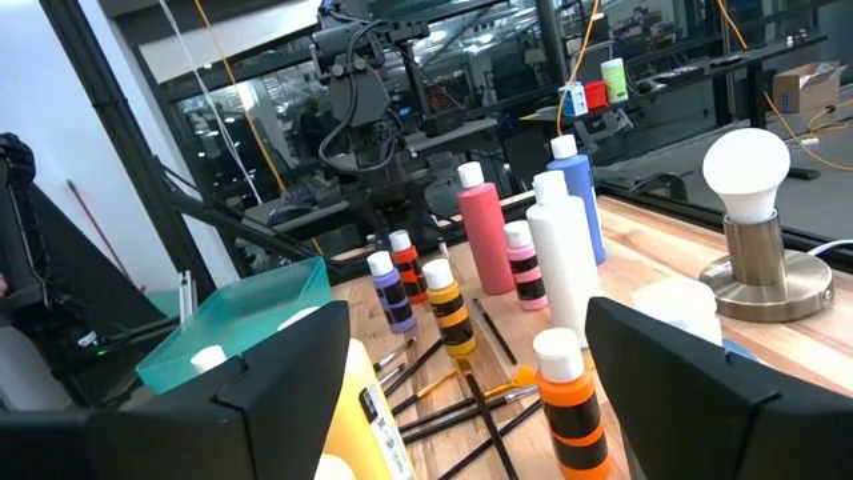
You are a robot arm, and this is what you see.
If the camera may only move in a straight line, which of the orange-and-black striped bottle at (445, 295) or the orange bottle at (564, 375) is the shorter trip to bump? the orange bottle
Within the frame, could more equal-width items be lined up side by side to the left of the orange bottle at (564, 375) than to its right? yes
